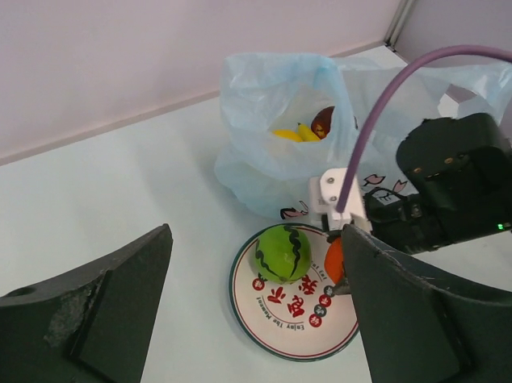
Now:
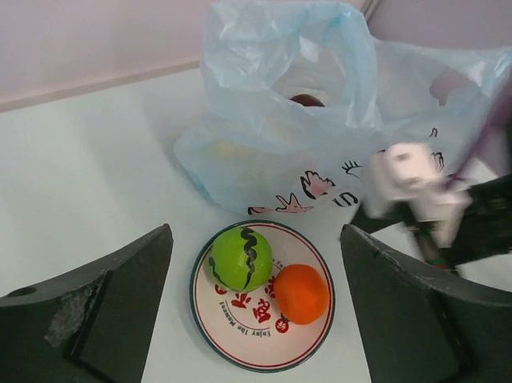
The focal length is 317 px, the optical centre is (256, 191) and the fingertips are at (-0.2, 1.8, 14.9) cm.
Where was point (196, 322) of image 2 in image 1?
[236, 315]
